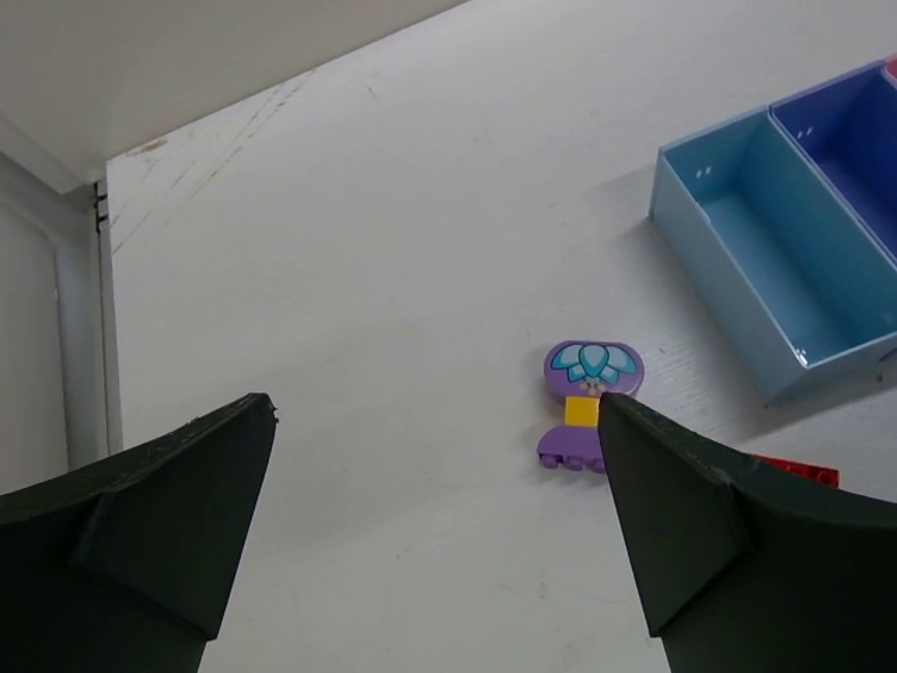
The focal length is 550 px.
**As the picture shows it, must the purple brick at (x=566, y=447) be moved right or left so that it lines up with the unmoving gripper?**
Left.

**For the purple brick at (x=566, y=447) to reach the location of the yellow brick at (x=583, y=411), what distances along the camera's left/right, up/down and forward/back are needed? Use cm.**
Right: 1.2 centimetres, up: 2.2 centimetres and forward: 0.6 centimetres.

